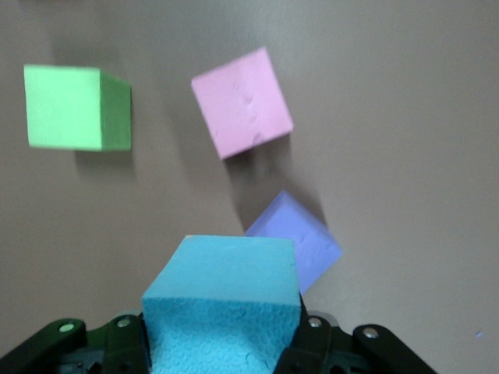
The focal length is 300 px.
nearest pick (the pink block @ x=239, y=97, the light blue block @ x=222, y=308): The light blue block
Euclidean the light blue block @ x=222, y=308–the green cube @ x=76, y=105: 20.4 centimeters
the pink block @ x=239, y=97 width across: 5.9 centimeters
